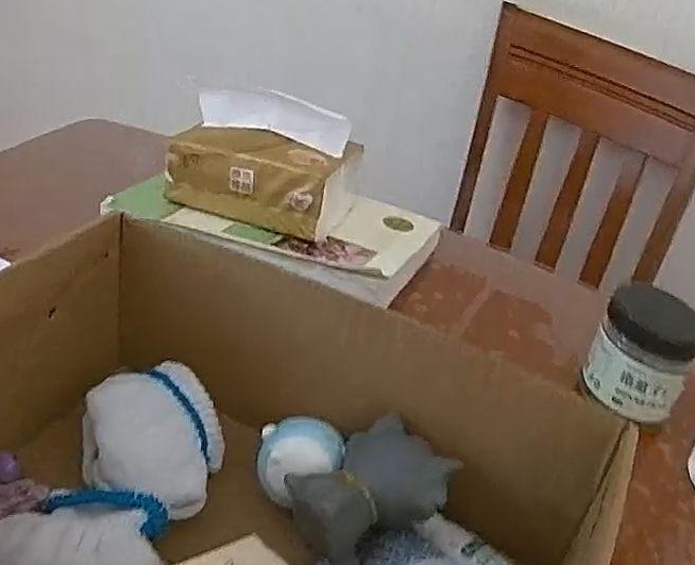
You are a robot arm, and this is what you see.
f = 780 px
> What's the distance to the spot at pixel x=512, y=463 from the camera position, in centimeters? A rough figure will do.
36 cm, roughly.
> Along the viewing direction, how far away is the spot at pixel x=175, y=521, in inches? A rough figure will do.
Maybe 14 in.
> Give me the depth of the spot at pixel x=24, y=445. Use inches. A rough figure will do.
Its depth is about 15 in.
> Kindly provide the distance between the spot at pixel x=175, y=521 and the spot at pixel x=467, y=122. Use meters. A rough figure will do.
I get 1.10 m.
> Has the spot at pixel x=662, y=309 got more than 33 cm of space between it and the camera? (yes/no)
Yes.
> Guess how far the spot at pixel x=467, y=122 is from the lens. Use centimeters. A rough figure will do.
135 cm or so.
